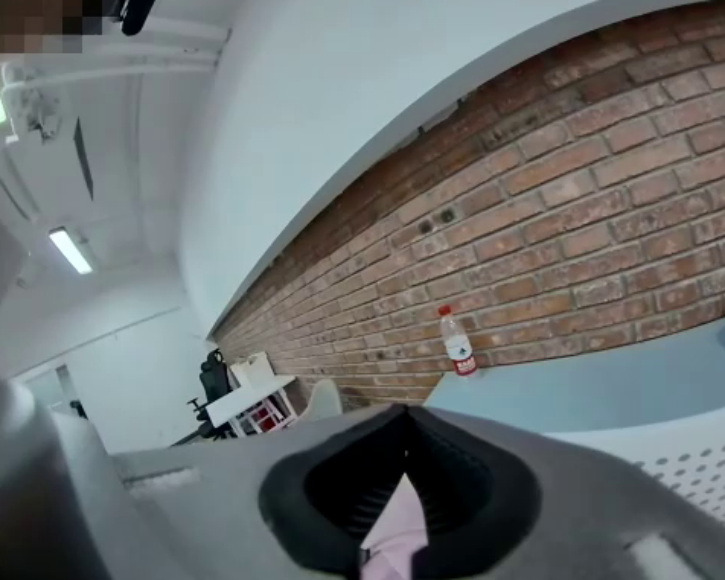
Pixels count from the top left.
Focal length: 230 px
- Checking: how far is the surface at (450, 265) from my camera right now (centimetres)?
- It's 57.8 centimetres away.
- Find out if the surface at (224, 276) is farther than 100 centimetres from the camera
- yep
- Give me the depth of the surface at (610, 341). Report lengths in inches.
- Its depth is about 13.2 inches.
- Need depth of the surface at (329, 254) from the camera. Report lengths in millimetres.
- I'd say 901 millimetres.
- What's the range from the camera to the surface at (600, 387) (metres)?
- Somewhere near 0.281 metres.
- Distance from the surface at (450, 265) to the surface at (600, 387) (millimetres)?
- ~452 millimetres
